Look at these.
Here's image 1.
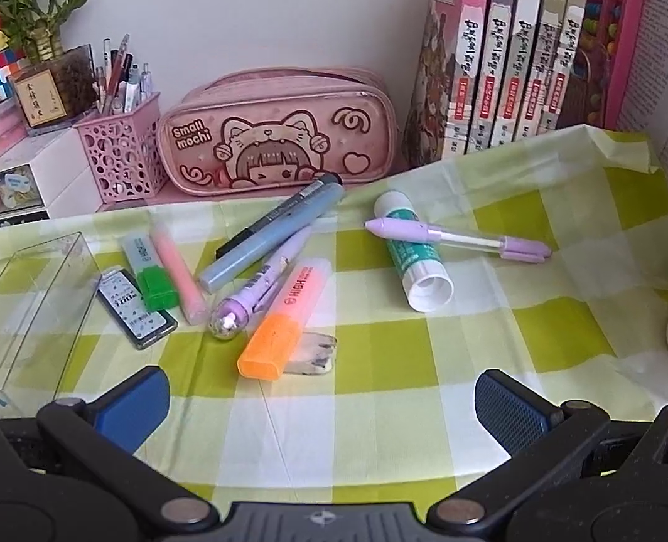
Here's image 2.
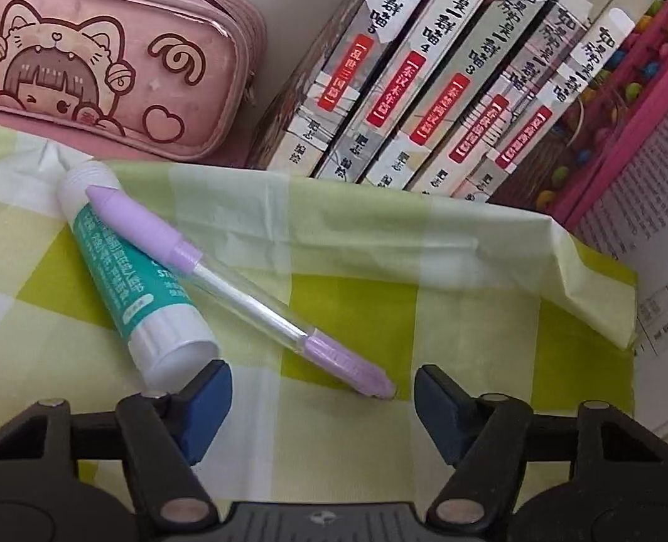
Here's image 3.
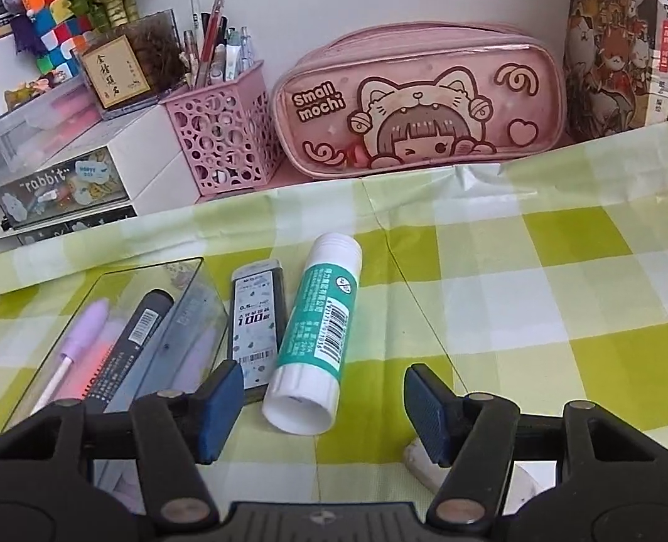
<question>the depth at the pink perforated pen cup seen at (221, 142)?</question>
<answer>Roughly 382 millimeters.</answer>
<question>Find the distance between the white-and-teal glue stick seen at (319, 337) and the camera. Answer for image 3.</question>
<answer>Roughly 194 millimeters.</answer>
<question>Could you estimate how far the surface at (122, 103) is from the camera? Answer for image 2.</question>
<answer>Roughly 237 millimeters.</answer>
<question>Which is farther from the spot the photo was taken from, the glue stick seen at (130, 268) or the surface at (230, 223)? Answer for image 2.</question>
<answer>The surface at (230, 223).</answer>
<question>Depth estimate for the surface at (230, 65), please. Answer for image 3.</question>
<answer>Roughly 339 millimeters.</answer>
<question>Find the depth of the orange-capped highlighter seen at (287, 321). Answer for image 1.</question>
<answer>Roughly 259 millimeters.</answer>
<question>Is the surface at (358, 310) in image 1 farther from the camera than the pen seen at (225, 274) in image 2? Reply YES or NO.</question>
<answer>YES.</answer>
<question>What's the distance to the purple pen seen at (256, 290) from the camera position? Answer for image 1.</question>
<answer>Roughly 301 millimeters.</answer>
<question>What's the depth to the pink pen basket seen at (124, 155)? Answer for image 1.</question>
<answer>Roughly 440 millimeters.</answer>
